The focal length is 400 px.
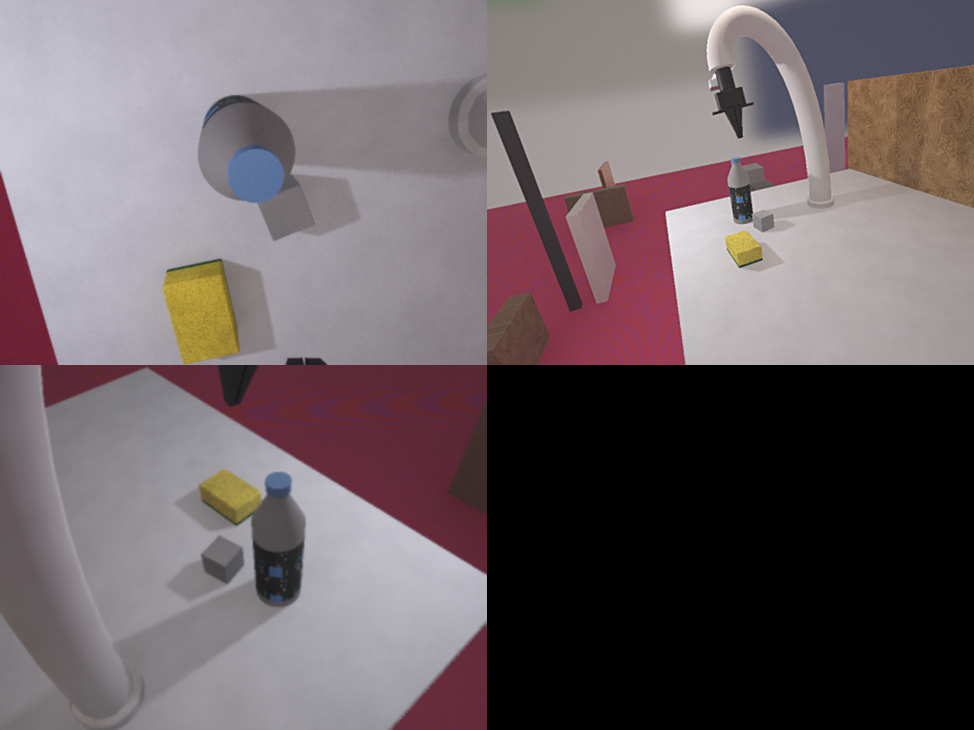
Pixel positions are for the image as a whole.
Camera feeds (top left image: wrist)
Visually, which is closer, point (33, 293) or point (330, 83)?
point (330, 83)

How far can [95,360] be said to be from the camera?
476 mm

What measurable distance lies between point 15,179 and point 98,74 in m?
0.142

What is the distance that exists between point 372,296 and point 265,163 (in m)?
0.338

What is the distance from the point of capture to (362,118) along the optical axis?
42.4 cm

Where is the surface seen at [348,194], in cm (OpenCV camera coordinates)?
(11.8, 1.3, 44.5)

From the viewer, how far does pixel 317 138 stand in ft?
1.398

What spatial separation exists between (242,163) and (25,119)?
0.293 metres

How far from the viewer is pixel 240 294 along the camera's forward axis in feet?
1.533

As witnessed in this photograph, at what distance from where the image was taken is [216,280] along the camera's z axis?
1.364 feet

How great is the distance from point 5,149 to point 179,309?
0.243m

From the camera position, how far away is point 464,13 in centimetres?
40.4

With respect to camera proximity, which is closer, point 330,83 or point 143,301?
point 330,83

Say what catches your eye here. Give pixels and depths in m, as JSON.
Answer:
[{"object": "bottle", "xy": [251, 161], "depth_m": 0.212}, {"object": "cube", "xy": [287, 210], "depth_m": 0.396}, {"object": "sponge", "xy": [201, 311], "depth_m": 0.424}]

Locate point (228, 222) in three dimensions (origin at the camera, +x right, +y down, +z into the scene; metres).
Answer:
(-0.016, 0.045, 0.443)

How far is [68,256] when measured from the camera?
44.0cm

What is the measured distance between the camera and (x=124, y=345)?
0.474 meters
